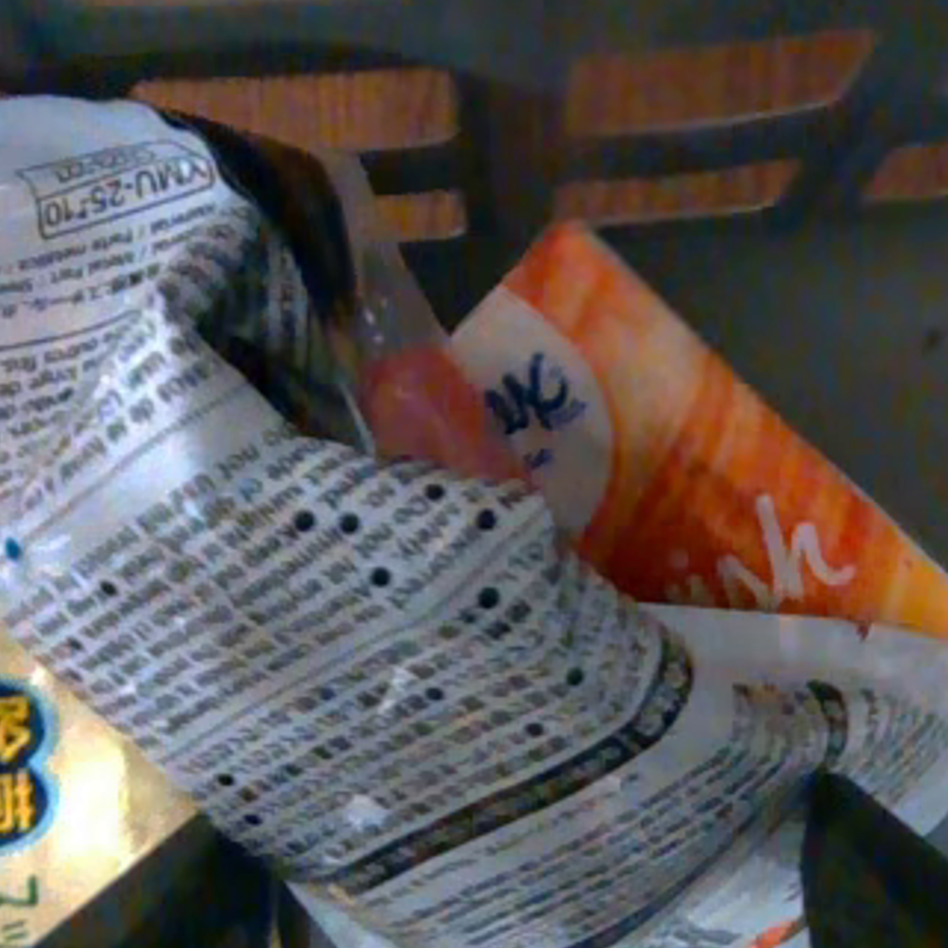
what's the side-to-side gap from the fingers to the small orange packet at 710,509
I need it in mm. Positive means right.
18

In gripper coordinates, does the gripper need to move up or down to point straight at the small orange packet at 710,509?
up

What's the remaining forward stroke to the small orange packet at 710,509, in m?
0.019

